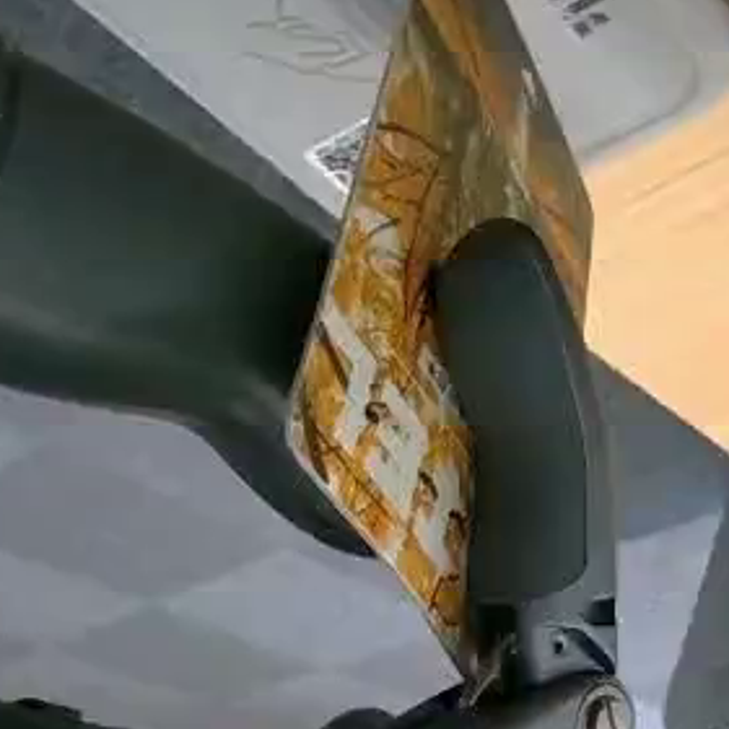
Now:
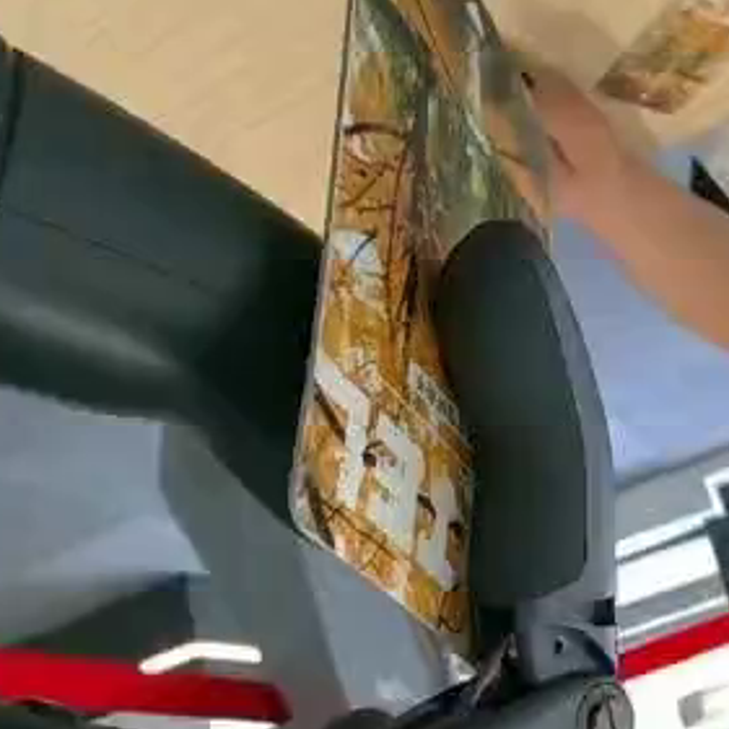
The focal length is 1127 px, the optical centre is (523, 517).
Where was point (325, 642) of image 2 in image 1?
out of view
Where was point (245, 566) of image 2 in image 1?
out of view
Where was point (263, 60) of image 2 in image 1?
out of view
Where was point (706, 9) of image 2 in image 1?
out of view
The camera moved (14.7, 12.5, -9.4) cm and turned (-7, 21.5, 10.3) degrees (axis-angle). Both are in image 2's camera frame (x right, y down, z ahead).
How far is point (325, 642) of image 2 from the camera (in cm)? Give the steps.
Match in image 1: out of view, so can't triangulate
Depth by eye ~ 128.2 cm
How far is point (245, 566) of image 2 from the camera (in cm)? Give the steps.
Match in image 1: out of view, so can't triangulate
Depth by eye ~ 136.2 cm
